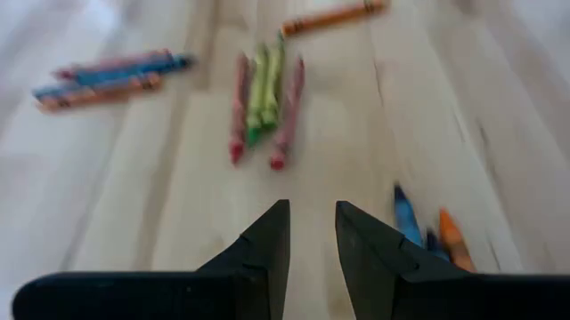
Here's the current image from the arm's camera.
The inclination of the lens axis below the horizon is 58°.
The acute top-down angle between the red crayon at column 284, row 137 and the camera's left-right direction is 78°.
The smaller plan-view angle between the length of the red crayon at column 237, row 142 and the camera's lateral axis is 88°.
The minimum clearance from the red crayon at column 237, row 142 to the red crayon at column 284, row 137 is 1.8 centimetres.
